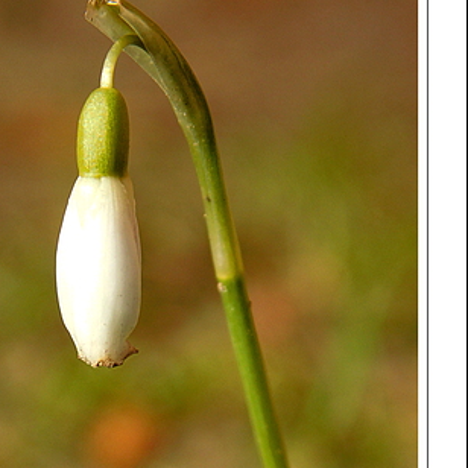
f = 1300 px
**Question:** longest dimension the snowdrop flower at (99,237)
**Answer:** 1.0 in.

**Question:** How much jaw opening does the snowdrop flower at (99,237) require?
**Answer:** 0.3 in.

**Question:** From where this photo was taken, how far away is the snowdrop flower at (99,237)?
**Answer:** 4.8 in.

